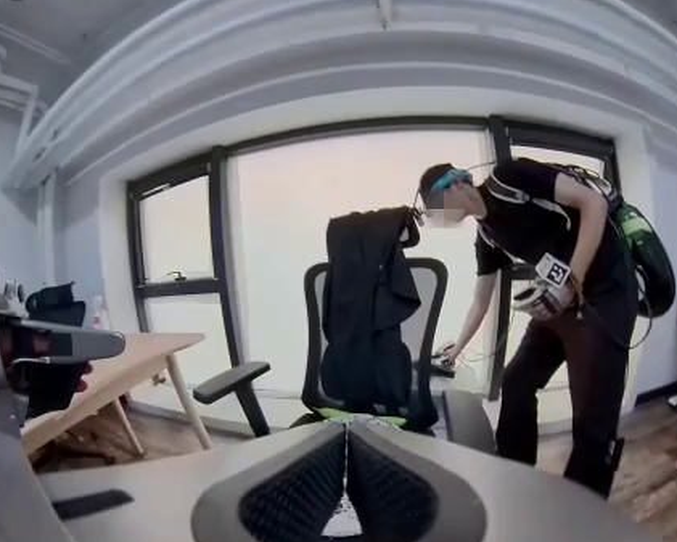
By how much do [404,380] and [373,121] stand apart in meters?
1.260

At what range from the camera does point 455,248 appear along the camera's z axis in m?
1.199

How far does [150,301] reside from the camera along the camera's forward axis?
1631 mm

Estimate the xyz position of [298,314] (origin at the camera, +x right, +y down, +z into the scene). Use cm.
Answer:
(-23.6, 25.2, 139.3)

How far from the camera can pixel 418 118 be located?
1.172m

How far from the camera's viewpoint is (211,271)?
1.491 meters

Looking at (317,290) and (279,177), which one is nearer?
(317,290)

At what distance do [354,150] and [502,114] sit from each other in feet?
2.711

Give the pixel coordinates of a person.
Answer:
[549,293]

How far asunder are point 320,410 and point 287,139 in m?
1.384

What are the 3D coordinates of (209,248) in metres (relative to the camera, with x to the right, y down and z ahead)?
(-0.833, -0.159, 1.486)

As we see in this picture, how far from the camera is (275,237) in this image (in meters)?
1.410

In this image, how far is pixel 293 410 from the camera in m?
1.274

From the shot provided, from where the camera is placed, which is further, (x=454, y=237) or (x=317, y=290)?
(x=454, y=237)

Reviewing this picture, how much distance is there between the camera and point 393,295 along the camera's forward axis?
75.2cm

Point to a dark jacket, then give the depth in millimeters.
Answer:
(364, 293), 786 millimeters

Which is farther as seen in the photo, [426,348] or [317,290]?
[317,290]

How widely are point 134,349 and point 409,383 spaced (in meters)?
0.973

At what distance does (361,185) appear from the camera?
4.259ft
